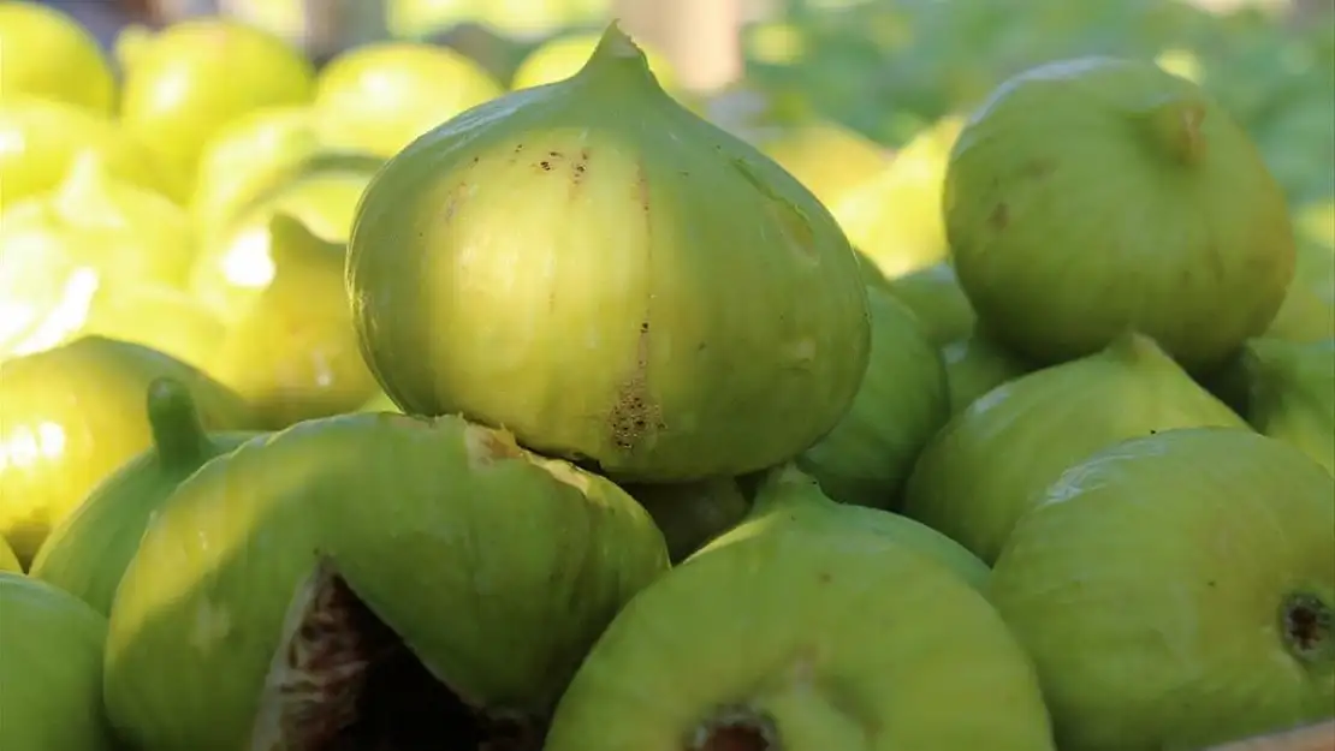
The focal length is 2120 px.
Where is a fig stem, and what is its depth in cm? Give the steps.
Location: (177, 425)
Endpoints: (161, 377), (190, 470)
Size in pixels = √((190 - 161)² + (470 - 377)²) = 97 px
True size ≈ 1.0 cm
Depth = focal length · true size / size in pixels = 2120 · 1.0 / 97 = 21.9 cm
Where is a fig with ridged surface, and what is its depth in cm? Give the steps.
Location: (607, 281)
Endpoints: (360, 209), (864, 358)
Size in pixels = √((864 - 360)² + (358 - 209)²) = 526 px
True size ≈ 4.9 cm
Depth = focal length · true size / size in pixels = 2120 · 4.9 / 526 = 19.7 cm
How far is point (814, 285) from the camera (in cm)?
20.3
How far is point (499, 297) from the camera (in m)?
0.195
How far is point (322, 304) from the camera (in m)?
0.286
